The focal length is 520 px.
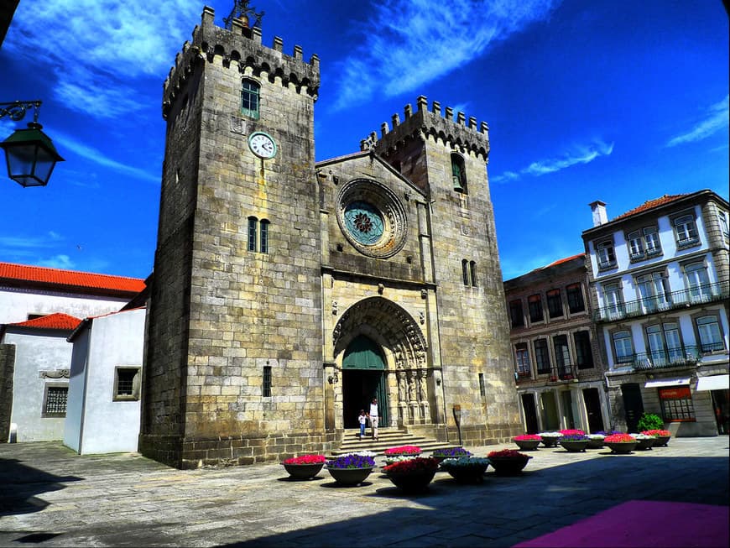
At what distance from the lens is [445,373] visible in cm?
2412

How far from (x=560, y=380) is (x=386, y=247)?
1993 centimetres

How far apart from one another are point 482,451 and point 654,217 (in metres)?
14.9

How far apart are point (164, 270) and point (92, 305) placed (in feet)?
65.2

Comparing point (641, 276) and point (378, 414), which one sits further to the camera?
point (378, 414)

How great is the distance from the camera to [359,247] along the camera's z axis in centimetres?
2372

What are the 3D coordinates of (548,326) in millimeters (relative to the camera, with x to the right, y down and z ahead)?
(13652, 3874, 38562)

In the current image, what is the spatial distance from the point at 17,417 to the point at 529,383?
33334 mm

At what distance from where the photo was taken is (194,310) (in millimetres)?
18000

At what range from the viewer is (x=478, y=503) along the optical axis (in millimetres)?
9531

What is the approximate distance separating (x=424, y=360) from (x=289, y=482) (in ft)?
37.8

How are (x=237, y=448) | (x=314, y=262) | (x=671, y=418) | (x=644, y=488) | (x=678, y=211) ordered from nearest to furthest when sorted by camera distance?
(x=678, y=211) < (x=644, y=488) < (x=671, y=418) < (x=237, y=448) < (x=314, y=262)

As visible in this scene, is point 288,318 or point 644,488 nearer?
point 644,488

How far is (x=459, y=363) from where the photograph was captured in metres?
24.8

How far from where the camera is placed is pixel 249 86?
72.7ft

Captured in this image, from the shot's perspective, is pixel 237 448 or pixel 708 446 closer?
pixel 708 446

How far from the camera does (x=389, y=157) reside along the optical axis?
99.2ft

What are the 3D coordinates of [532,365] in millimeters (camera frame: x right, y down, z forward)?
(12809, 6998, 39625)

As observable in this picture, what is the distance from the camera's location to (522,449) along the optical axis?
21391 millimetres

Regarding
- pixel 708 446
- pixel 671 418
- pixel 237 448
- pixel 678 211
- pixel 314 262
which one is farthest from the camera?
pixel 314 262

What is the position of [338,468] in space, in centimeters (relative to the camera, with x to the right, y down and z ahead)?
(-64, 470, 1250)

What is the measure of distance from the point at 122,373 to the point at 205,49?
46.1 feet

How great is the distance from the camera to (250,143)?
21.2 metres
